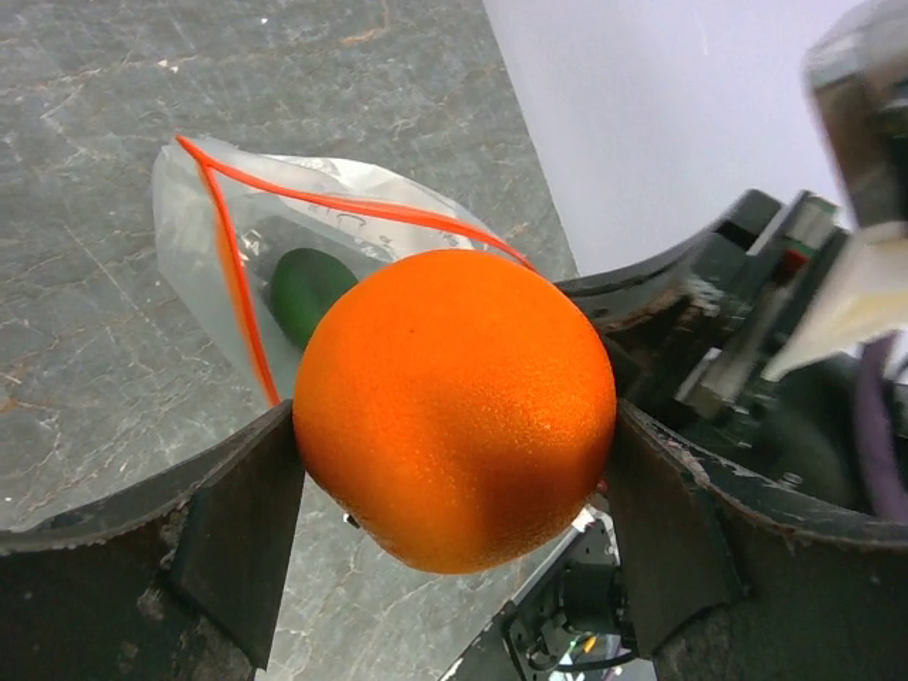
the orange fruit width estimate (cm):
7.0
